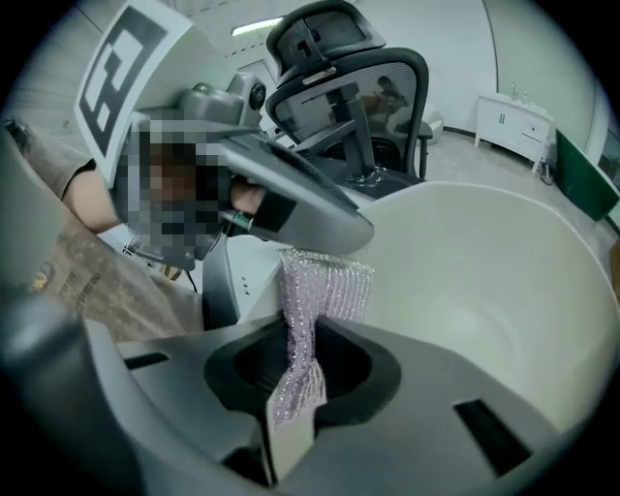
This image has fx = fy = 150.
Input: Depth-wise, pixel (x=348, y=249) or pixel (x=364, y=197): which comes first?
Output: It's pixel (x=348, y=249).
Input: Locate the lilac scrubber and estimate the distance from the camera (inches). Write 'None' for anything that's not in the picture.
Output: (x=325, y=286), 4.1 in
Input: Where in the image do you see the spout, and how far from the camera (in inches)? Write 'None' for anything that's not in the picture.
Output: None
